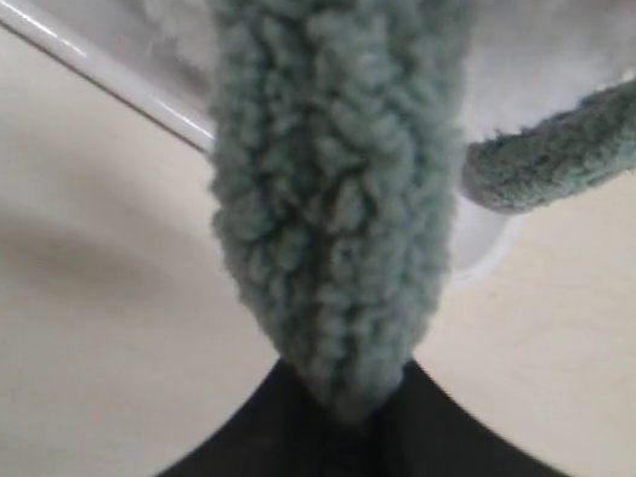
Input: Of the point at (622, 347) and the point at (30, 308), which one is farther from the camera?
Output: point at (622, 347)
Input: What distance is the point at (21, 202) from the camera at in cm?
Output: 17
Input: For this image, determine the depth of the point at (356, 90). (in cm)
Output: 7
